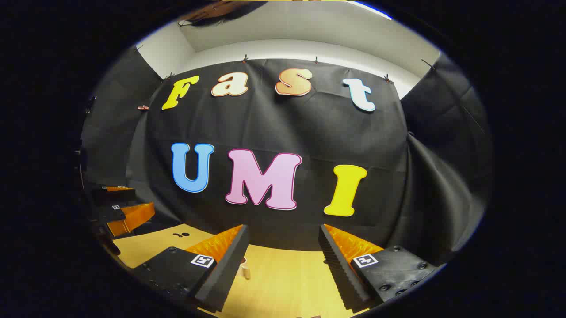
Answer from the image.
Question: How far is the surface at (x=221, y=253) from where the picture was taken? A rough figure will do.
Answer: It's 3 in away.

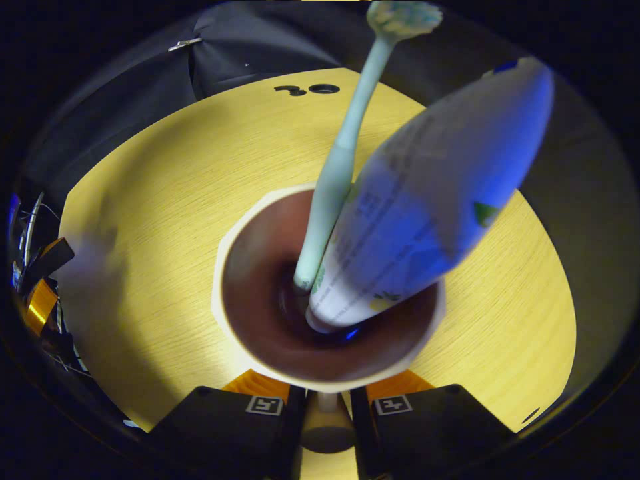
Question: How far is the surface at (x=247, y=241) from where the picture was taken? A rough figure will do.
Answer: It's 3 in away.

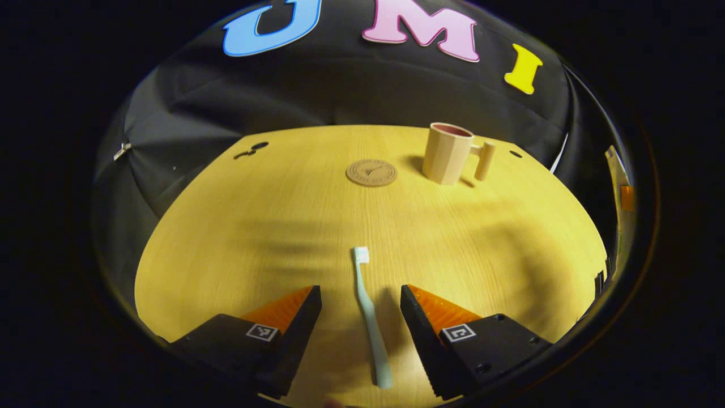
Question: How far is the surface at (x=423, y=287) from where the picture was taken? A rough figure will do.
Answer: It's 6 in away.

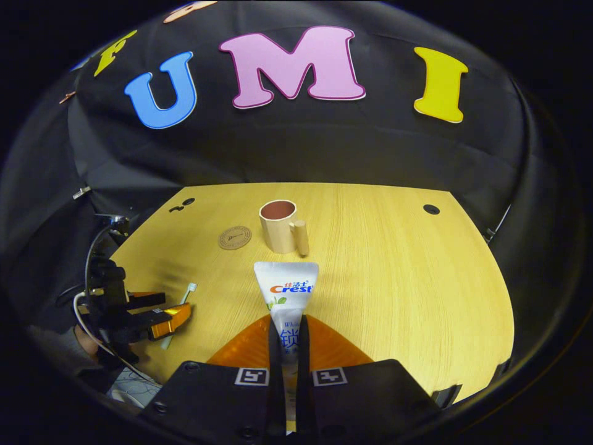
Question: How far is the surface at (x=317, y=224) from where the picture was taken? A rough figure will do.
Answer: It's 20 in away.

